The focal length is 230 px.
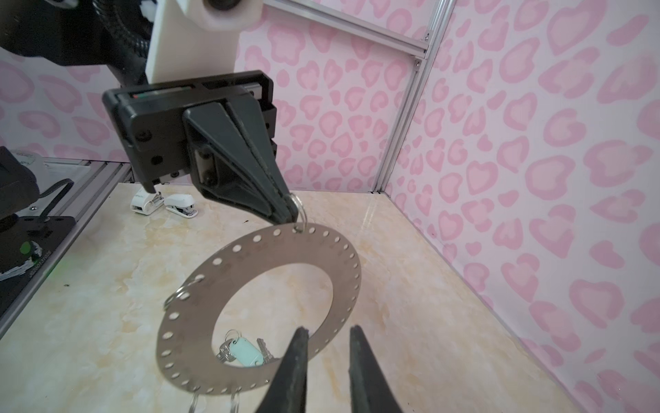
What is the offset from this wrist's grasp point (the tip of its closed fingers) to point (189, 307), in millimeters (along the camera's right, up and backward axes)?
(-67, 6, -16)

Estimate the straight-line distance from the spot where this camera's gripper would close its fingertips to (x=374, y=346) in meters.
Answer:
0.294

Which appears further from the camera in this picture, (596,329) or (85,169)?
(85,169)

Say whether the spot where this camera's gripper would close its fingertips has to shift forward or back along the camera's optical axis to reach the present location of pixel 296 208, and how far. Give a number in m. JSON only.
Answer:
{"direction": "forward", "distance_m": 0.043}

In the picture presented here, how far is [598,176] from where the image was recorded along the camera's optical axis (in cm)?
35.1

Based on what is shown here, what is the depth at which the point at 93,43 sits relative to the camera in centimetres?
17.2

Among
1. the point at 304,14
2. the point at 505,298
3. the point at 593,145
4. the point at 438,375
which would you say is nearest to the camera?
the point at 438,375

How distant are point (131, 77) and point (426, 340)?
46.0 centimetres

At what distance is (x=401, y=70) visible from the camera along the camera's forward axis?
65.7 centimetres

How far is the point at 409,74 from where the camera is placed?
669 millimetres

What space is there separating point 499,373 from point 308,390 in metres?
0.298

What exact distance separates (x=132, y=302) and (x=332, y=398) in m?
0.291

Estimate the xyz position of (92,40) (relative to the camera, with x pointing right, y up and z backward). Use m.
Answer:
(-0.174, 0.115, -0.170)

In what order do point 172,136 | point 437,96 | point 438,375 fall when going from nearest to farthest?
1. point 172,136
2. point 438,375
3. point 437,96

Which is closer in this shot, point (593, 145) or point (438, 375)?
point (438, 375)

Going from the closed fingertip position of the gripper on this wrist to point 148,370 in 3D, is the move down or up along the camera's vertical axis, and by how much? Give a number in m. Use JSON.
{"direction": "down", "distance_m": 0.120}

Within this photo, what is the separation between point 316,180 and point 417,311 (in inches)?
18.86

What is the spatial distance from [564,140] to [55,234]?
0.838 metres

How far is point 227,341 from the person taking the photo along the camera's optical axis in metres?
0.302

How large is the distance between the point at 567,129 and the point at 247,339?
589mm

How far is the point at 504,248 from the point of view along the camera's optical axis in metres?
0.467

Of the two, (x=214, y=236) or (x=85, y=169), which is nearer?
(x=214, y=236)

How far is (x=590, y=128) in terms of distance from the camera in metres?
0.360

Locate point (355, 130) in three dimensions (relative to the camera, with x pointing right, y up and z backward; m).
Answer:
(0.085, 0.222, -0.714)

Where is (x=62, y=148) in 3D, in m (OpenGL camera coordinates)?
(-0.595, 0.124, -0.516)

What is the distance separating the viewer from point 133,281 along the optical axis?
1.107 feet

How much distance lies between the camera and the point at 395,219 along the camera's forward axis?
25.99 inches
